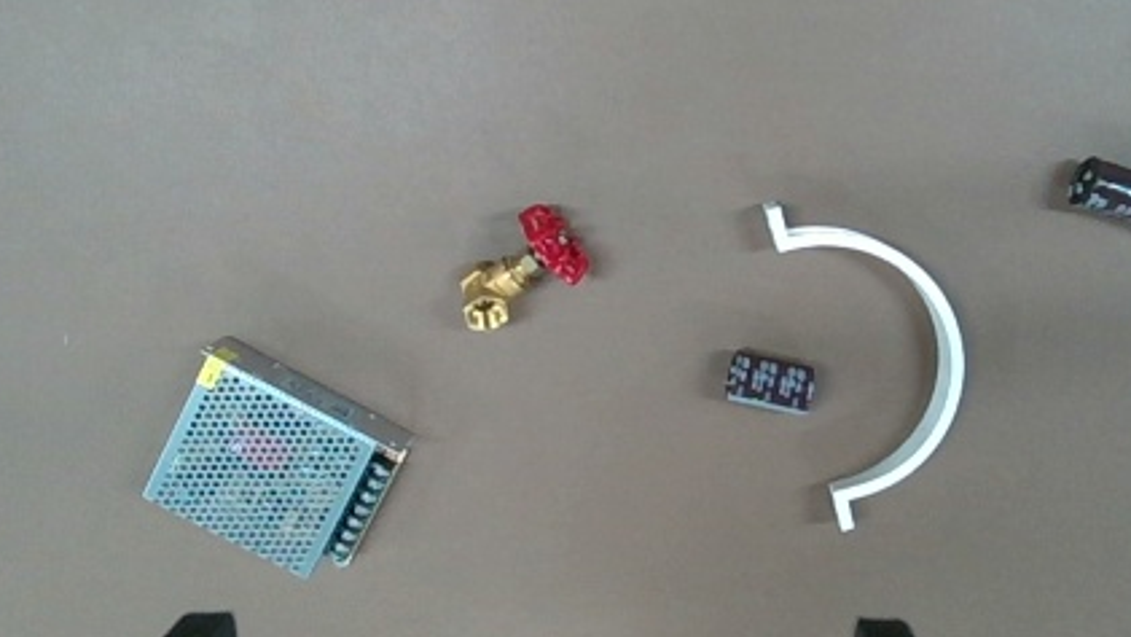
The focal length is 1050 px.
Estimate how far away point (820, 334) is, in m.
0.62
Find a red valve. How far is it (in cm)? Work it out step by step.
Pixel: (552, 237)
Edges: (530, 208), (576, 281)
Span in pixels = √((576 - 530)² + (281 - 208)²) = 86 px
Actual span ≈ 4.9 cm
Depth = focal length · actual span / span in pixels = 1050 · 4.9 / 86 = 59.8 cm
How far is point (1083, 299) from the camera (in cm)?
61.4
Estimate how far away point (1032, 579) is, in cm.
64.3
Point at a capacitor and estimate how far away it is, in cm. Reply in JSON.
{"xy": [1105, 189], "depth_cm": 57.6}
